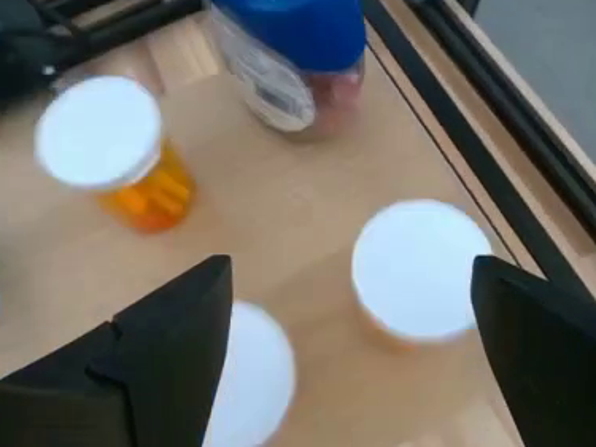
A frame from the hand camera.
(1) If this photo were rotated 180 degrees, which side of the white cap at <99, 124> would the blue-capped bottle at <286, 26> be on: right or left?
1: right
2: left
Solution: 2
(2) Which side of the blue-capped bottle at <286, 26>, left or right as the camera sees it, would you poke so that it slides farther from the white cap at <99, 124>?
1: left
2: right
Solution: 1
